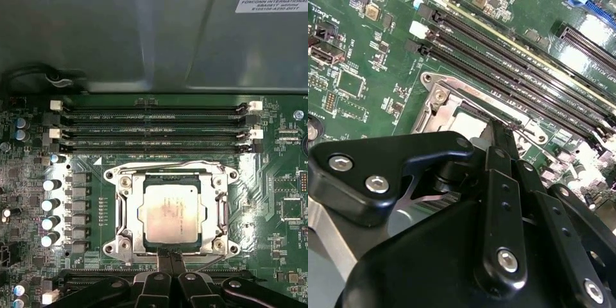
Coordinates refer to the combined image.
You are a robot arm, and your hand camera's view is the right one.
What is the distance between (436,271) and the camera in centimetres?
6.1

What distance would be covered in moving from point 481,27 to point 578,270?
136 mm

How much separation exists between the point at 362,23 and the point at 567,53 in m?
0.127

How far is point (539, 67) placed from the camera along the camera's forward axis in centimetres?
16.0

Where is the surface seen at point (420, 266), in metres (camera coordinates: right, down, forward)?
(-0.010, 0.027, 0.061)

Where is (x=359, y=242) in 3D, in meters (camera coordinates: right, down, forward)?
(-0.027, 0.023, 0.067)

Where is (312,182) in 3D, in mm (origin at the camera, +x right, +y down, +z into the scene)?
(-40, 8, 71)

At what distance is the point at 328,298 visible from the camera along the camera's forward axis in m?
0.161

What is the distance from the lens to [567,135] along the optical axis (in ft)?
0.616

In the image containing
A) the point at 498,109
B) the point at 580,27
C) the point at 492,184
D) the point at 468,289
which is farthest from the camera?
the point at 498,109

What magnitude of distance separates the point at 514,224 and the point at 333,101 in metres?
0.166

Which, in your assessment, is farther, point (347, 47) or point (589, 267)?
point (347, 47)

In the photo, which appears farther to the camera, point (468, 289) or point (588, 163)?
point (588, 163)

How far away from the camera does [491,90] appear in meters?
0.172

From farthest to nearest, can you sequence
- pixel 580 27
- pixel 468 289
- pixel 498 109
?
1. pixel 498 109
2. pixel 580 27
3. pixel 468 289

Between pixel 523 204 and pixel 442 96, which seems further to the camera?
pixel 442 96

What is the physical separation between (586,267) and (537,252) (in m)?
0.015

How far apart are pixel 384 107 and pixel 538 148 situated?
120 millimetres

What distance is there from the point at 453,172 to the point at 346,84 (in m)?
0.118

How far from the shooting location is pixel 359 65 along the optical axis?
17.1 cm

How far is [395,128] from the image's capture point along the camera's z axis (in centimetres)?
19.5

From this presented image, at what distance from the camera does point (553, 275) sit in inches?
2.79

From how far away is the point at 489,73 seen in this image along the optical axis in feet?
0.544
